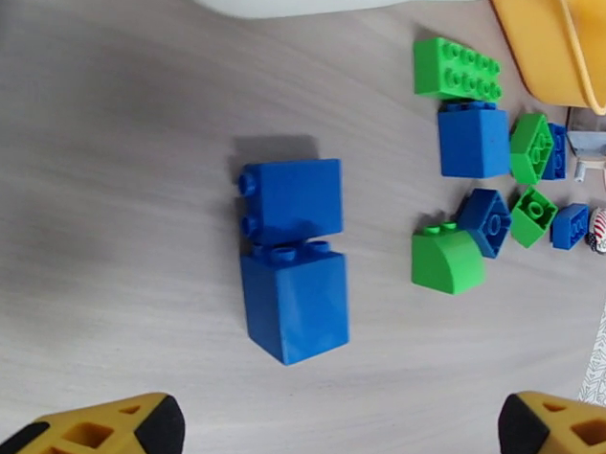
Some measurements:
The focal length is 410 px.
Which way do you shift the gripper sideways to widen the gap between it and the green brick seen at (450, 71)? Answer: Left
The green brick seen at (450, 71): which way does the blue brick seen at (296, 285) have to move to get there, right or left? Answer: Right
What vertical direction in the picture is the green brick seen at (450, 71) from the blue brick seen at (296, 285), up or down? Answer: Up
